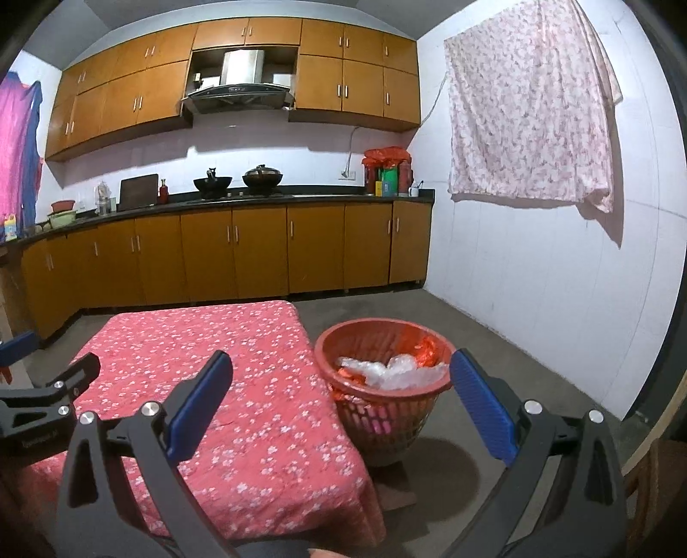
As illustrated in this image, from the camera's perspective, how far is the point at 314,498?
205mm

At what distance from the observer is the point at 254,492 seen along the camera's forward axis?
199 mm

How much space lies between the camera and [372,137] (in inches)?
88.87

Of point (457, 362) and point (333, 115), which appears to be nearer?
point (457, 362)

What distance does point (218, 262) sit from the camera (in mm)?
1686

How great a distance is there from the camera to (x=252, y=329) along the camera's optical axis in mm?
549

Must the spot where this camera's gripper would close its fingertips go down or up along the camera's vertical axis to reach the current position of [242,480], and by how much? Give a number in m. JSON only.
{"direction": "down", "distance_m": 0.181}

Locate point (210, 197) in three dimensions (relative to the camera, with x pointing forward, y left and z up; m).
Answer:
(1.768, 0.998, 0.631)

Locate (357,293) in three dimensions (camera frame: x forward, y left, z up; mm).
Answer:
(2123, -129, -106)

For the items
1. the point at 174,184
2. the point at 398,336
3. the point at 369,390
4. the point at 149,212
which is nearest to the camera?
the point at 369,390

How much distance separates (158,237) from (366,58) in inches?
85.83

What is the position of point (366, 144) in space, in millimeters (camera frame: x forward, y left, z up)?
(2259, -229, 1280)

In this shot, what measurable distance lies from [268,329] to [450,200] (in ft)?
5.649

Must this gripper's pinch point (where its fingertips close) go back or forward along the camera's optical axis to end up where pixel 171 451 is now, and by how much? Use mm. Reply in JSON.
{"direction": "back", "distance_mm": 76}

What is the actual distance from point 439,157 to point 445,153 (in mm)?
96

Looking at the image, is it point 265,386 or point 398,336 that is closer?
point 265,386

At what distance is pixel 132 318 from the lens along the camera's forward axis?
21.41 inches

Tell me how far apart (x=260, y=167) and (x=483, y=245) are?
1.599 meters

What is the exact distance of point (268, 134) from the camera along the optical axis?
1.995m

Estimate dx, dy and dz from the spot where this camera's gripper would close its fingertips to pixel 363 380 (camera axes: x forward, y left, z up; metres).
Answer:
(0.391, -0.045, -0.172)

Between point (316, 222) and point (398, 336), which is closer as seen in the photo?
point (398, 336)

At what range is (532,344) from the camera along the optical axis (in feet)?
3.833

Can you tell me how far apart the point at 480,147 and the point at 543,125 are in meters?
0.511

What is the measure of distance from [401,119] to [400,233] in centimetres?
101.5

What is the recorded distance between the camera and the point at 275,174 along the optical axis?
1.804 m

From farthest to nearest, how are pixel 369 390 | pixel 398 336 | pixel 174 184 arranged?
pixel 174 184 > pixel 398 336 > pixel 369 390

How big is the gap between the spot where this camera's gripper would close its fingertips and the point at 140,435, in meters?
0.100
